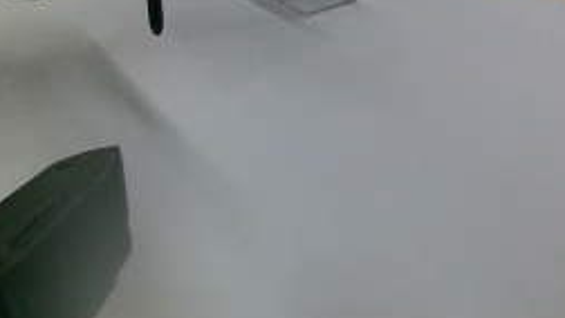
1. From where this photo was taken, how far away is the point at 294,258? Answer in a sentence.
From the lens, the point at 294,258 is about 8.1 inches away.
2. How far is the point at 128,184 to the point at 23,36? Answer in a sentence.
The vector from the point at 128,184 to the point at 23,36 has a length of 9.8 inches.
3. What's the distance to the point at 505,148 from the camera position? Answer in a sentence.
From the lens, the point at 505,148 is about 9.8 inches away.
4. the point at 12,75 vs the point at 182,117, which is further away
Answer in a sentence.
Measured from the camera, the farther of the point at 12,75 and the point at 182,117 is the point at 12,75.
